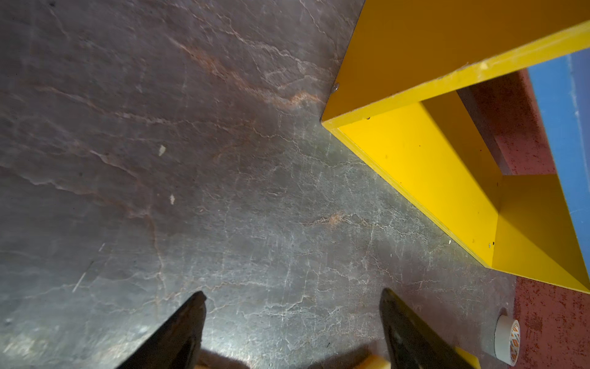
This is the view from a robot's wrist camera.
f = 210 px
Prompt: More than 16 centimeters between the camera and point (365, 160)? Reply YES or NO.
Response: YES.

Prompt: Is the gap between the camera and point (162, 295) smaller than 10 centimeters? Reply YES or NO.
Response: NO.

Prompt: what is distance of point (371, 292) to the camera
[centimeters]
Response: 23.9 centimeters.

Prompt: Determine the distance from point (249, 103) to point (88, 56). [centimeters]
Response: 9.2 centimeters.

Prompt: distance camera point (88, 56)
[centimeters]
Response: 11.1 centimeters.

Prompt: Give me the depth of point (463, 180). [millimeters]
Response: 352 millimeters.

